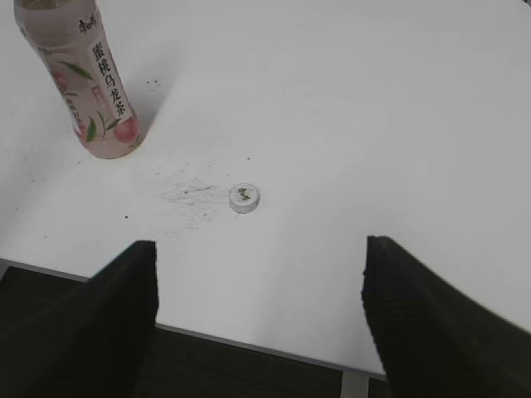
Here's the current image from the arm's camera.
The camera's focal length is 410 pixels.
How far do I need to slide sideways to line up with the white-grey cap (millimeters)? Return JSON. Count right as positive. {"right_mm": -14}
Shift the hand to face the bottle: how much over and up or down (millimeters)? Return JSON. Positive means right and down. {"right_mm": -150, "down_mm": -49}
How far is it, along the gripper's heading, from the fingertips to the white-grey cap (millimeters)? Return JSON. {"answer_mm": 255}
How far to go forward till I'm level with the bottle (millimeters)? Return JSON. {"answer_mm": 244}
